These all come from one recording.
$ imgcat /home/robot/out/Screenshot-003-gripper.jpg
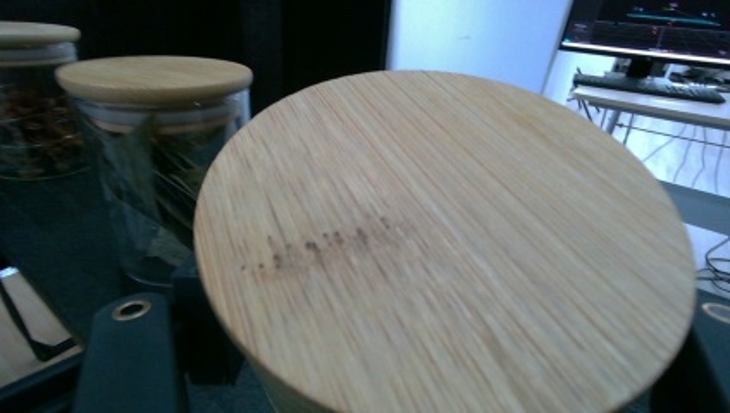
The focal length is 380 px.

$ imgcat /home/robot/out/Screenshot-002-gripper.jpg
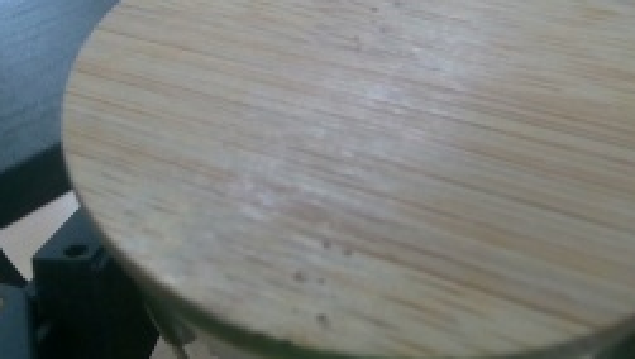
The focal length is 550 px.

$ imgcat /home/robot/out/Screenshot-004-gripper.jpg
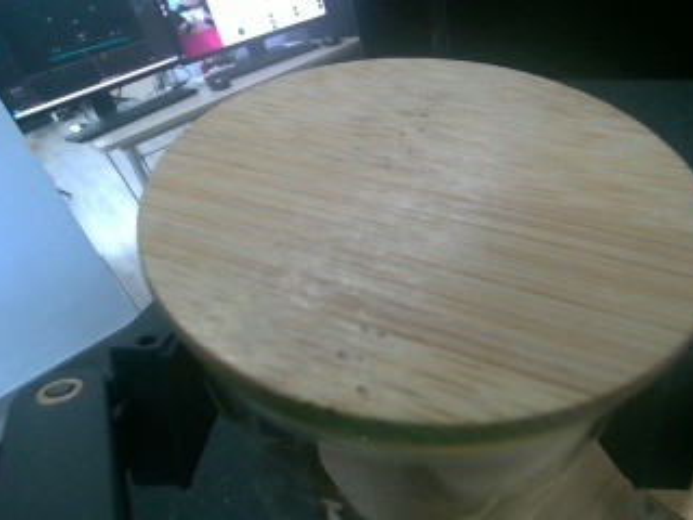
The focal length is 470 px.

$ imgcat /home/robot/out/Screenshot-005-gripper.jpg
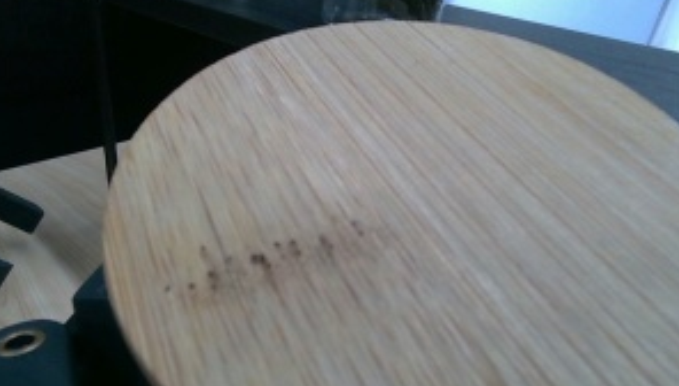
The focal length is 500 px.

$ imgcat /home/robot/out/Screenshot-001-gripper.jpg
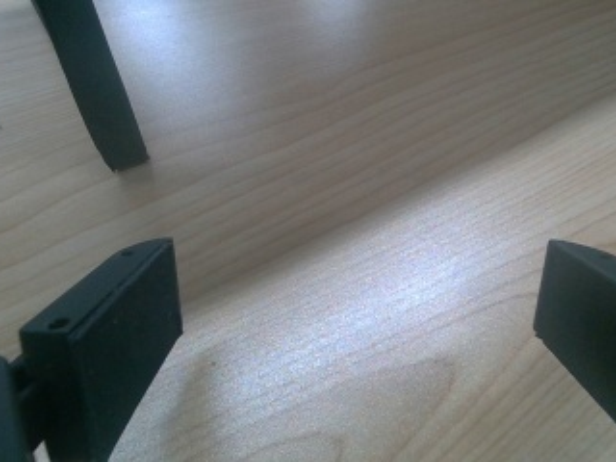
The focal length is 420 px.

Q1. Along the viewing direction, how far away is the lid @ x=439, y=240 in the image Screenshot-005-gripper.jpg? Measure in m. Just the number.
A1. 0.06

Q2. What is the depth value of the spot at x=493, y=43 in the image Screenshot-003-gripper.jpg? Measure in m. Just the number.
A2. 1.52

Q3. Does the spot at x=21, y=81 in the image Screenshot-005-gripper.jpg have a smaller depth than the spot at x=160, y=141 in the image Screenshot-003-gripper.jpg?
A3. No

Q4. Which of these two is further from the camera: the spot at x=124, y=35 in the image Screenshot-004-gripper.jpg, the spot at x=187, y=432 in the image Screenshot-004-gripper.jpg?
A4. spot at x=124, y=35 in the image Screenshot-004-gripper.jpg

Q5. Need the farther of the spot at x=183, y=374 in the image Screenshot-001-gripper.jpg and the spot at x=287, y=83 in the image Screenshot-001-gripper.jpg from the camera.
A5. spot at x=287, y=83 in the image Screenshot-001-gripper.jpg

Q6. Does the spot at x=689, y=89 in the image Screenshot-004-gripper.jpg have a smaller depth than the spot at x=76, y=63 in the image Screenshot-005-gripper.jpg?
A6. Yes

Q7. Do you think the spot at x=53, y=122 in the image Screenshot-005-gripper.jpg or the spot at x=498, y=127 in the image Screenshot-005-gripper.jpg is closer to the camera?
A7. spot at x=498, y=127 in the image Screenshot-005-gripper.jpg

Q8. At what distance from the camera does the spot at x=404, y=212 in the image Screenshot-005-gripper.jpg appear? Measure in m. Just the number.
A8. 0.06

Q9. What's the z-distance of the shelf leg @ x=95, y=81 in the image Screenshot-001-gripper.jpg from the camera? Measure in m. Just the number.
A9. 0.13

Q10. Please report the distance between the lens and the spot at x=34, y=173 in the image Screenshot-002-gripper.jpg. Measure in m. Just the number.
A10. 0.15

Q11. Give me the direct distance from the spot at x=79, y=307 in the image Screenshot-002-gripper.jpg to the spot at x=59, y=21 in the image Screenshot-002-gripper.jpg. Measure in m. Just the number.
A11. 0.22

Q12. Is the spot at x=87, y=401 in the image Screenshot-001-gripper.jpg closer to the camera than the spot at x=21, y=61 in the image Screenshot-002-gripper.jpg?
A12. Yes

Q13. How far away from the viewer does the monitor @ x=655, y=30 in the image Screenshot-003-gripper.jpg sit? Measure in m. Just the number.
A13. 1.34

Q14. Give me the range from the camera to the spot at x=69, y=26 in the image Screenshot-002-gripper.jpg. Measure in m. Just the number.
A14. 0.24

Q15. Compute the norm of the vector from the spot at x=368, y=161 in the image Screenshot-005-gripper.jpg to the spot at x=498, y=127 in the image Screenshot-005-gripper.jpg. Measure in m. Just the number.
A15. 0.02

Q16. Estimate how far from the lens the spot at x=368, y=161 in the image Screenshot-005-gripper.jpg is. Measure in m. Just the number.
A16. 0.07

